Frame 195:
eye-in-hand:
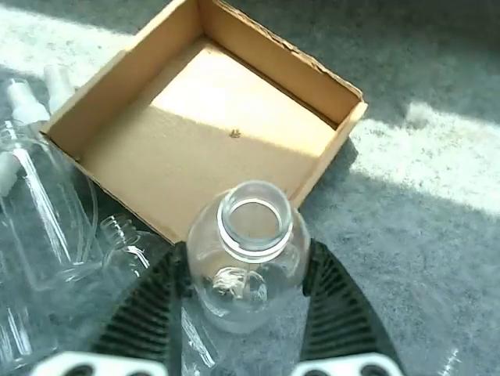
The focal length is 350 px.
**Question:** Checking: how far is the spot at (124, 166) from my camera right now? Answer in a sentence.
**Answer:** From the lens, the spot at (124, 166) is about 25.8 centimeters away.

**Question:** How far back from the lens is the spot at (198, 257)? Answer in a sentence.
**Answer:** The spot at (198, 257) is at a depth of 12.1 centimeters.

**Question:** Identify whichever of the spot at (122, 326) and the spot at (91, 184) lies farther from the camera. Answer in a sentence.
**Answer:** Of the spot at (122, 326) and the spot at (91, 184), the one sitting further away is the spot at (91, 184).

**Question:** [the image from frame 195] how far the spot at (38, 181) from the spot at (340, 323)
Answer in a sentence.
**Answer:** Between the spot at (38, 181) and the spot at (340, 323), the distance is 24.3 centimeters.

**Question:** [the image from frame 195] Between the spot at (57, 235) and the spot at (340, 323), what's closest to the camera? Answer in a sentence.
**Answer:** Between the spot at (57, 235) and the spot at (340, 323), the one closer to the camera is the spot at (340, 323).

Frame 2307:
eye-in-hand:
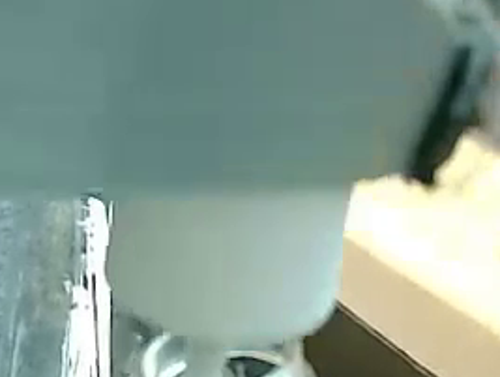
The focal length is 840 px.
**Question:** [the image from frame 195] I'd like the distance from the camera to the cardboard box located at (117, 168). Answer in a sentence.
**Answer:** The distance between the camera and the cardboard box located at (117, 168) comes out to 25.7 centimeters.

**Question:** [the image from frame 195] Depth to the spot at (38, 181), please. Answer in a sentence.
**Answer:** The z-distance from the camera to the spot at (38, 181) is 25.2 centimeters.

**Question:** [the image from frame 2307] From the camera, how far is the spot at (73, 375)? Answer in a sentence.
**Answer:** The spot at (73, 375) sits 23.5 centimeters from the camera.

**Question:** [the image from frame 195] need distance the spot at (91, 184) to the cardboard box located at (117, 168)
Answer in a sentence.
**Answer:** Measured in 3D, the distance from the spot at (91, 184) to the cardboard box located at (117, 168) is 2.2 centimeters.

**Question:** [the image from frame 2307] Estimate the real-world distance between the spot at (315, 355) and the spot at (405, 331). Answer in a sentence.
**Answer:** The distance separating the spot at (315, 355) and the spot at (405, 331) is roughly 4.1 centimeters.

